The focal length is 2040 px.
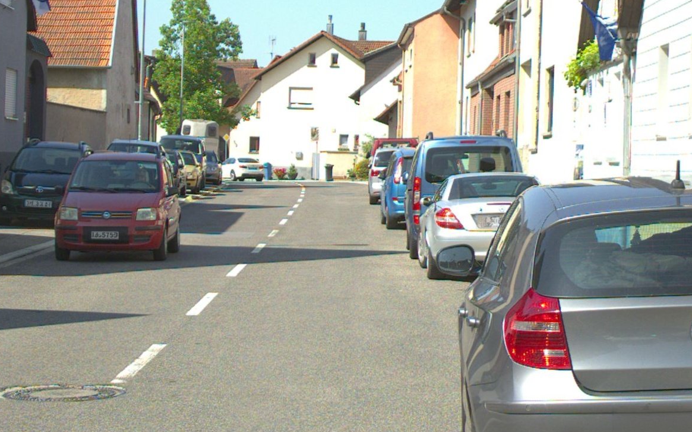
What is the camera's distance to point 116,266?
26666 millimetres

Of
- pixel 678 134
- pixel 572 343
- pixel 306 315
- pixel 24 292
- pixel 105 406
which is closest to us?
pixel 572 343

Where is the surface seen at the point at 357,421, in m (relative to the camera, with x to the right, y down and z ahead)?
(0.07, 1.18, 11.75)

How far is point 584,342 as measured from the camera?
7450 millimetres

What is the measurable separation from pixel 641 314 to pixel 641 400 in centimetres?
31

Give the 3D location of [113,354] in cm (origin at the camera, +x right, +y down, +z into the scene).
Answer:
(-176, 104, 1541)

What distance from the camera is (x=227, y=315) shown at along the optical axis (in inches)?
757

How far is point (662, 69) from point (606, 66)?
6.61m

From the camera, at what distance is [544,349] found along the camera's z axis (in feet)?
24.8

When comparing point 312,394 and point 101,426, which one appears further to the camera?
point 312,394

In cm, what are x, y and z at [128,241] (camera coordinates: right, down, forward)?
(-305, 35, 2859)

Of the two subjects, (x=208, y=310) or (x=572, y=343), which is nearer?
(x=572, y=343)

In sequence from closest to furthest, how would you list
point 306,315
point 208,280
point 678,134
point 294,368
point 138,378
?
point 138,378 < point 294,368 < point 306,315 < point 208,280 < point 678,134

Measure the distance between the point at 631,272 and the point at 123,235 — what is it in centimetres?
2137

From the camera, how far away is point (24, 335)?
1713 cm

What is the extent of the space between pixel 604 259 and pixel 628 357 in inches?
29.1

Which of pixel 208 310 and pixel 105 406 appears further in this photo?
pixel 208 310

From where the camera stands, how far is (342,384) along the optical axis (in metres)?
13.6

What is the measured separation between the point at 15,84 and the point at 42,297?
3127 cm

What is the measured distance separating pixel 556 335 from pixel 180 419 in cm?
467

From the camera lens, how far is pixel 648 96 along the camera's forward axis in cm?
2906

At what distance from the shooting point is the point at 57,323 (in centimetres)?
1833

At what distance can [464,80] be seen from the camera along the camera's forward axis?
7885 centimetres
